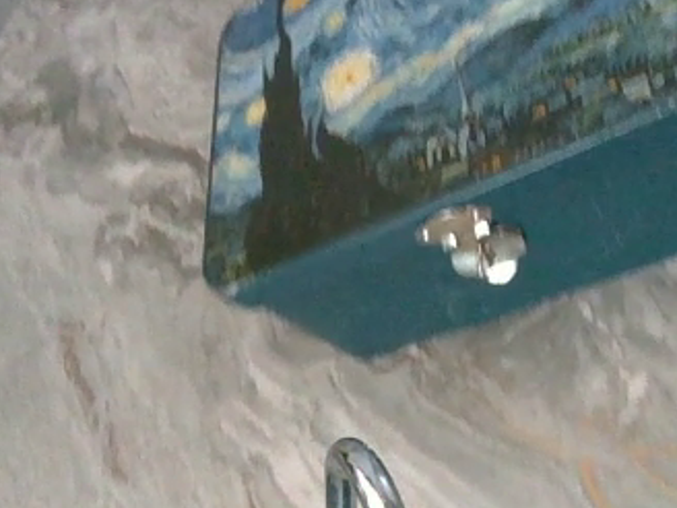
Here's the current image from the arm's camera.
the spot at (642, 265) distance from lens:
24.7 centimeters
the spot at (581, 79) observed depth:
19.9 centimeters
estimated depth of the spot at (589, 255):
23.9 centimeters
